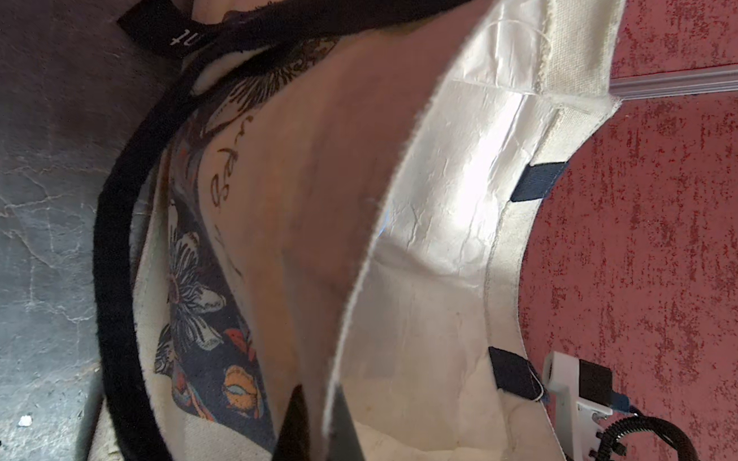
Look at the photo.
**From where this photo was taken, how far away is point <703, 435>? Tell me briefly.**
The range from the camera to point <703, 435> is 71.3 cm.

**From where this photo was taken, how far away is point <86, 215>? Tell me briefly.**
The range from the camera to point <86, 215> is 20.1 cm.

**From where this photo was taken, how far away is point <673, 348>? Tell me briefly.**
The range from the camera to point <673, 348> is 74.7 cm.

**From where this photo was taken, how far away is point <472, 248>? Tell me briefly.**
The range from the camera to point <472, 248> is 35.9 cm.

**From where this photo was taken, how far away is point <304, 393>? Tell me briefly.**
The range from the camera to point <304, 393> is 8.2 cm.

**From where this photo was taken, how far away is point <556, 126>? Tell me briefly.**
The range from the camera to point <556, 126> is 26.5 cm.

